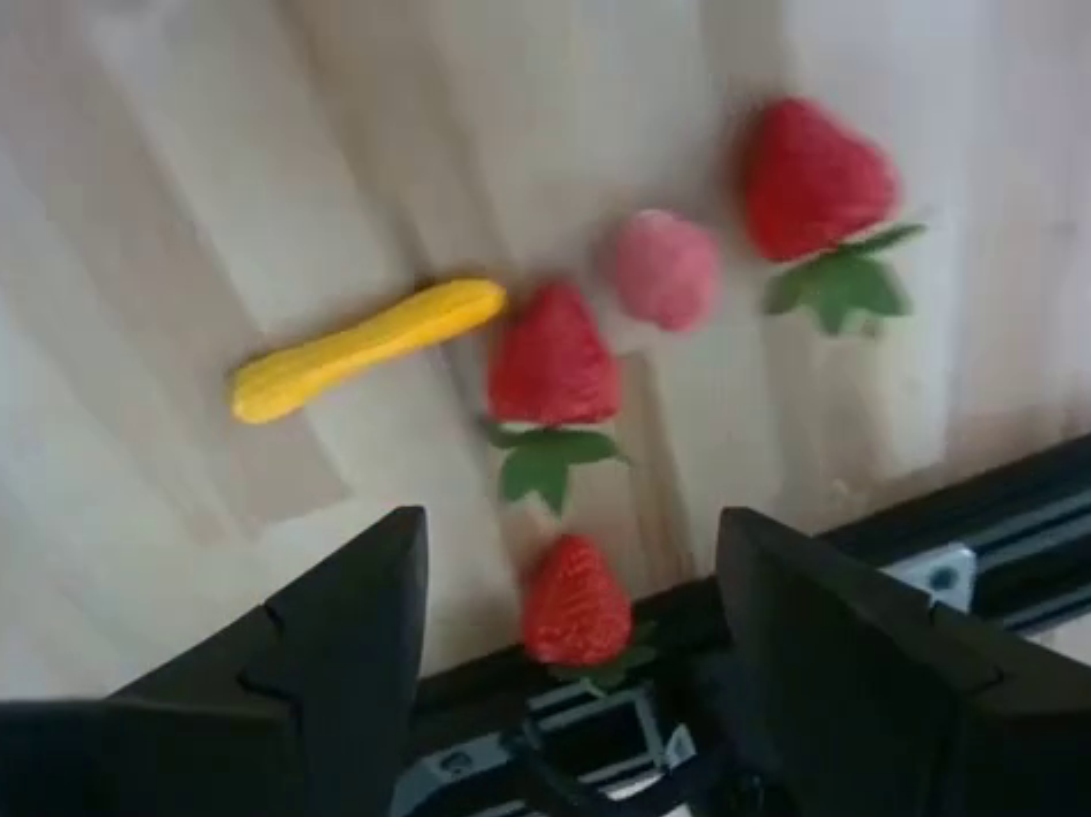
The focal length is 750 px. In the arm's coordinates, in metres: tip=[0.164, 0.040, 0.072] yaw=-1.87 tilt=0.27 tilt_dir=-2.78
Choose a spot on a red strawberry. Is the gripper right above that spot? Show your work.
Red strawberry: at (553, 369)
Spot straight below the gripper: (514, 318)
Error right in the image ≈ 0.007 m
Error up in the image ≈ -0.007 m
Image right, in the arm's axes = (cos(yaw), sin(yaw)) = (cos(-1.87), sin(-1.87)) = (-0.295, -0.956)
Image up, in the arm's axes = (-sin(yaw), cos(yaw)) = (0.956, -0.295)
Move = error right × image right + error up × image up = 0.007 × (-0.295, -0.956) + (-0.007) × (0.956, -0.295) = (-0.009, -0.005) m
New position = tip + move = (0.164, 0.040) + (-0.009, -0.005) = (0.155, 0.035) m
Length of the move = √((-0.009)² + (-0.005)²) = 0.010 m
Lined up (within 0.02 m)? 0.010 < 0.02, so yes
